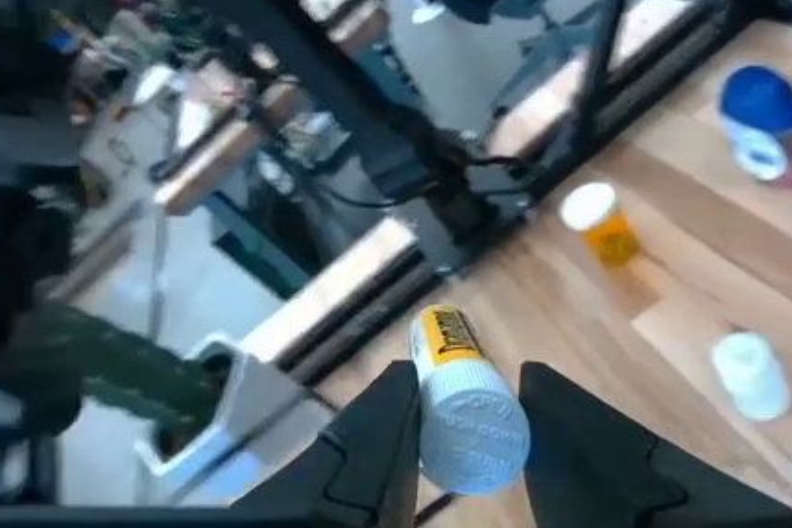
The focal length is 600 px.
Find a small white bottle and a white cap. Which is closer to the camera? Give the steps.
Small white bottle: pixel (746, 364), depth ≈ 35.7 cm
White cap: pixel (591, 202), depth ≈ 50.8 cm
Depths: 35.7 < 50.8
Closer to the camera: small white bottle
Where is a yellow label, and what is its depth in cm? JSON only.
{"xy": [451, 340], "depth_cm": 12.0}
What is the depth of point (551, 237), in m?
0.611
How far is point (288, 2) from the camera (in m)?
0.522
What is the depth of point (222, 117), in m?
1.731
